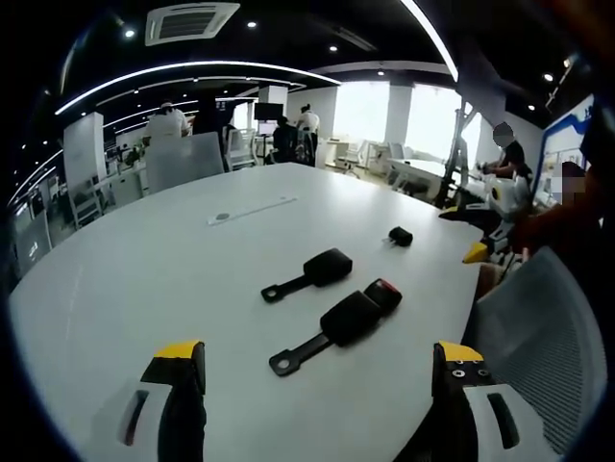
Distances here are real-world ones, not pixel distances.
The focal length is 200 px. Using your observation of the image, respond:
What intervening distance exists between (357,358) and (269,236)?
0.320 m

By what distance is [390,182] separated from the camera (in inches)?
85.86

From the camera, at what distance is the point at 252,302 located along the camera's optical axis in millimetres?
289

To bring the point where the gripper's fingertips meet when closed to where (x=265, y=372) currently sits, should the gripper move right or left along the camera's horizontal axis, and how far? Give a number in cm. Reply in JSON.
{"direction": "left", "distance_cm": 6.3}

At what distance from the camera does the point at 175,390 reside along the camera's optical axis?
0.049 metres

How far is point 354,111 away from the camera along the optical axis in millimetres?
4340

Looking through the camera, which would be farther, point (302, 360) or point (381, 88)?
point (381, 88)

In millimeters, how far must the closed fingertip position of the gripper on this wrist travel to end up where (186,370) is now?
80

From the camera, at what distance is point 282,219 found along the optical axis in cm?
52.1

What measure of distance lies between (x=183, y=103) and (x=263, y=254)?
6899mm

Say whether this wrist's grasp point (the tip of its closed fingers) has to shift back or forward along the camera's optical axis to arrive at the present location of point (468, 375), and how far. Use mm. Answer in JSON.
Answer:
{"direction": "back", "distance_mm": 61}

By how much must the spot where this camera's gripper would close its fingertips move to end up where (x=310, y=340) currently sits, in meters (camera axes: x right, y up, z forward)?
(-0.011, -0.062, 0.123)

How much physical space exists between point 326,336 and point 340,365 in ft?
0.139

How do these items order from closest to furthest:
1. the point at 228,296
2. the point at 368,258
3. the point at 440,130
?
the point at 228,296, the point at 368,258, the point at 440,130

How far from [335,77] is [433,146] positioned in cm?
328.9

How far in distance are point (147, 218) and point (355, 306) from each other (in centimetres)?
69.1

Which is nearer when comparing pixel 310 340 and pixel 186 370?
pixel 186 370

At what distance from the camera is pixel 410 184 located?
2381 mm

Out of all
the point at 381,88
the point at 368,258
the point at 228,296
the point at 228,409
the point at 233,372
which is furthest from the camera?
the point at 381,88

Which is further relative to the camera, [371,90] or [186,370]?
[371,90]

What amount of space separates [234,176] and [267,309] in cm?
81.6

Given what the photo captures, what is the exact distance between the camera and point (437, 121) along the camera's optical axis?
10.558 ft

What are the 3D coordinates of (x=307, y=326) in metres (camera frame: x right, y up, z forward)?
(-0.013, -0.111, 0.261)

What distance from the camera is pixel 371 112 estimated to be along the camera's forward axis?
13.401ft

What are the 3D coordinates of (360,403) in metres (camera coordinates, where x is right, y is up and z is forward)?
(0.049, -0.175, 0.171)

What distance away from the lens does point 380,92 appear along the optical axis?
12.223 ft

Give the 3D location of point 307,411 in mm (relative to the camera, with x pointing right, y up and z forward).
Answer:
(-10, -176, 163)
